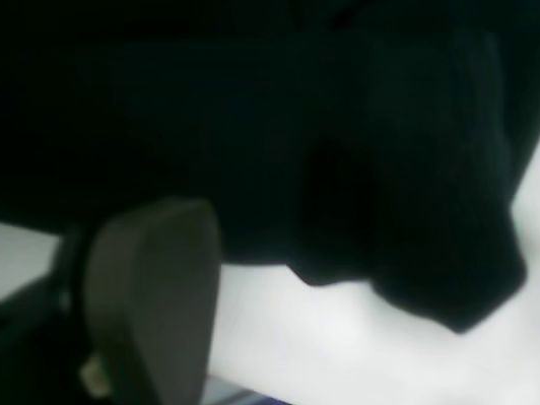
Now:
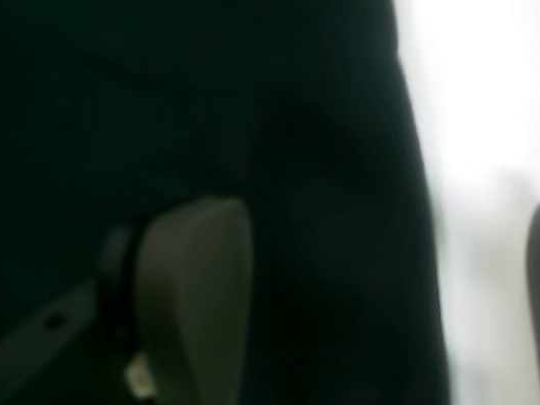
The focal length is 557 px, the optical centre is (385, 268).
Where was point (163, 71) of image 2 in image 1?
out of view
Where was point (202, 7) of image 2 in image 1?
out of view
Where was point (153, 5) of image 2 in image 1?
out of view
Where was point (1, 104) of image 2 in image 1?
out of view
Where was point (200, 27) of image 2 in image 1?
out of view
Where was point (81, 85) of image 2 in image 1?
out of view
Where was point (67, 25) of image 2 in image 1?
out of view
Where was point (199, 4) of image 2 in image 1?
out of view
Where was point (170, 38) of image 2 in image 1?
out of view
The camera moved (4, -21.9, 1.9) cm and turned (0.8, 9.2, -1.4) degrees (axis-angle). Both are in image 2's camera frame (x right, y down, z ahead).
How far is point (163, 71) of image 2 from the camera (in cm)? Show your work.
Match in image 1: out of view, so can't triangulate
Depth by eye ~ 13.6 cm
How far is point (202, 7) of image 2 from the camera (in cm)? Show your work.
Match in image 1: out of view, so can't triangulate
Depth by eye ~ 13.5 cm
